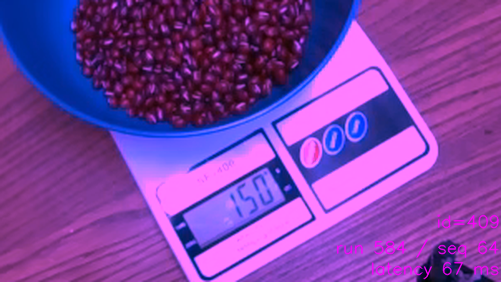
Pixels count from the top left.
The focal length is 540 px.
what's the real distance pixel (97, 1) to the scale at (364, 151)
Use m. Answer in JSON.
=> {"answer_m": 0.167}
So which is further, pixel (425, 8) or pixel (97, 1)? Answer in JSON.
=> {"answer": "pixel (425, 8)"}
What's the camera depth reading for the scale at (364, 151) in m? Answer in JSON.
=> {"answer_m": 0.304}
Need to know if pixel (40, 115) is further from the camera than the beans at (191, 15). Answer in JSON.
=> {"answer": true}
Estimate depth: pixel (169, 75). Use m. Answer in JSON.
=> {"answer_m": 0.269}
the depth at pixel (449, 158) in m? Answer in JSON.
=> {"answer_m": 0.324}
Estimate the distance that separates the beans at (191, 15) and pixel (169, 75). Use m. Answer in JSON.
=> {"answer_m": 0.033}
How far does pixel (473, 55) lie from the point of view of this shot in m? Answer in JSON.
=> {"answer_m": 0.338}
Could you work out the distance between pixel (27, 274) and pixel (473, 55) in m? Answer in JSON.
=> {"answer_m": 0.289}
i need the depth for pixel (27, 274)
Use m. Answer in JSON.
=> {"answer_m": 0.296}
